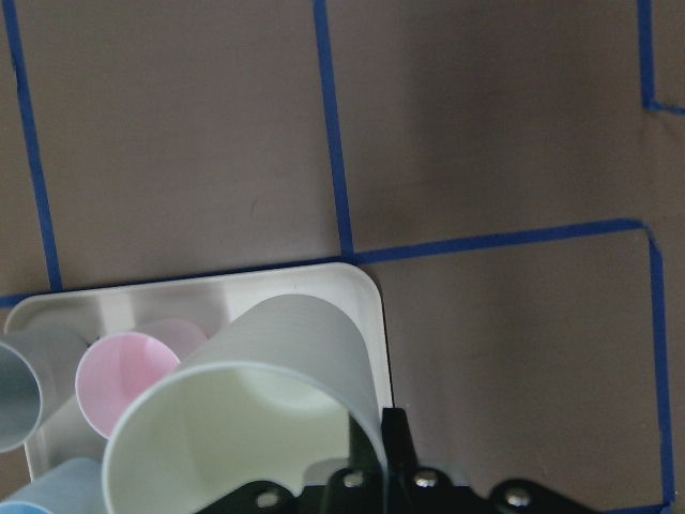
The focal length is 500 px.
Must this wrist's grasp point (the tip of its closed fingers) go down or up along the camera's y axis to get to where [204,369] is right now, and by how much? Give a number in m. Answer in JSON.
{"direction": "up", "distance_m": 0.029}

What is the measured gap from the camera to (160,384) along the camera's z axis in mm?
133

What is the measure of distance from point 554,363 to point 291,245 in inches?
9.16

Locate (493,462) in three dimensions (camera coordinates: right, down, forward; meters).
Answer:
(0.123, 0.168, 0.411)

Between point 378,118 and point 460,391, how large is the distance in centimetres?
22.9

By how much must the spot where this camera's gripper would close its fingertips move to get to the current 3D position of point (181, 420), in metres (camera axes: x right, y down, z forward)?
(-0.068, -0.003, 0.008)

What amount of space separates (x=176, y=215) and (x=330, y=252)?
126 mm

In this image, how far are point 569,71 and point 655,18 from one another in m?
0.073

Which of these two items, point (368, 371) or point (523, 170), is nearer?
point (368, 371)

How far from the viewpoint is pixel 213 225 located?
39.6cm

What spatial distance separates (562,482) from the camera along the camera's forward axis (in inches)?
16.21

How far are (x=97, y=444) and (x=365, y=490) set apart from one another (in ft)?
1.251

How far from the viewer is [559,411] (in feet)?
1.330

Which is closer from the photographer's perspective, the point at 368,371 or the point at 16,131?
the point at 368,371

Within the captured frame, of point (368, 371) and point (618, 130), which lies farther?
point (618, 130)

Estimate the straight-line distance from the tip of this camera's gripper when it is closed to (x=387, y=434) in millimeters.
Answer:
23

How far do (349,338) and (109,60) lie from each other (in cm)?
32.8

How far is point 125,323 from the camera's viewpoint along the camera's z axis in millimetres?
403

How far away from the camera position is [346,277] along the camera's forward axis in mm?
394

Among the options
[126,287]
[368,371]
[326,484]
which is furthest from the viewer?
[126,287]

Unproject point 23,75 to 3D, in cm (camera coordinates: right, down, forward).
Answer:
(-25.2, -14.4, 38.7)

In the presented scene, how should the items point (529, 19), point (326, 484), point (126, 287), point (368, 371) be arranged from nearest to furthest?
point (326, 484), point (368, 371), point (529, 19), point (126, 287)

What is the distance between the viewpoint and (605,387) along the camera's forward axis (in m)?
0.402

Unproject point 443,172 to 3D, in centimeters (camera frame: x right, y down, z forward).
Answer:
(7.7, -6.7, 38.7)

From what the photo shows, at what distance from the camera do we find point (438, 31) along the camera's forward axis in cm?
37.5

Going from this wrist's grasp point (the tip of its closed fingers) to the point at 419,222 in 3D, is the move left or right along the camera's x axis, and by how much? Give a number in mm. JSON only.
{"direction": "right", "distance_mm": 46}

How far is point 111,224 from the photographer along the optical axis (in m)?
0.398
